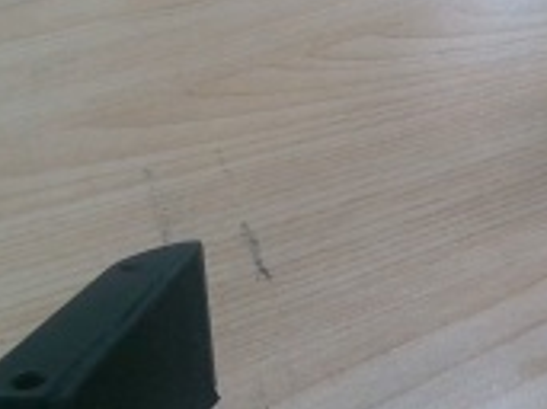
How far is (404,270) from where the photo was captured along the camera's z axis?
17.5 cm

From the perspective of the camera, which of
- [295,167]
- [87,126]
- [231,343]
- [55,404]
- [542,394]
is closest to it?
[55,404]

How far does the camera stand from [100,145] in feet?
0.705

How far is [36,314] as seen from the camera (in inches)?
7.26

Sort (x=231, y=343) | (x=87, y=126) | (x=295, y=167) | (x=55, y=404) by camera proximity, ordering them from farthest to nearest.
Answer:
(x=87, y=126), (x=295, y=167), (x=231, y=343), (x=55, y=404)

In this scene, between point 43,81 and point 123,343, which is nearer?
point 123,343

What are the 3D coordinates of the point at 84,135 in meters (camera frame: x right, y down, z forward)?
(-0.053, -0.020, 0.218)

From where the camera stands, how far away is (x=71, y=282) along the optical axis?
0.188m

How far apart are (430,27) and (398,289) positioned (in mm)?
99

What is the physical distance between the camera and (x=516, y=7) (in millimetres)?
227

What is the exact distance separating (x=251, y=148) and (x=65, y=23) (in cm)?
8.6

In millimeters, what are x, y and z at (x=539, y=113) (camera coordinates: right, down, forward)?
(79, -28, 199)

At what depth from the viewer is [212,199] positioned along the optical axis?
0.197m

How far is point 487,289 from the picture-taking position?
168 millimetres

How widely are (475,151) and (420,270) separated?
0.139 feet

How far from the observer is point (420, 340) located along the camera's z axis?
0.163 m

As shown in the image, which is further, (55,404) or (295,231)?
(295,231)

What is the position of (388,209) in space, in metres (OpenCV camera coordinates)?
(0.032, 0.001, 0.187)

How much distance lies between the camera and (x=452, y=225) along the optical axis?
181 millimetres

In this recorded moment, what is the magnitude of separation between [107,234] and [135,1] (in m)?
0.096

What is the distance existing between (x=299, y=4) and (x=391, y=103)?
5.6 cm

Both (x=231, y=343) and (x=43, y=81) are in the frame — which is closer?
(x=231, y=343)

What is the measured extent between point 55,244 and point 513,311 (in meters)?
0.120
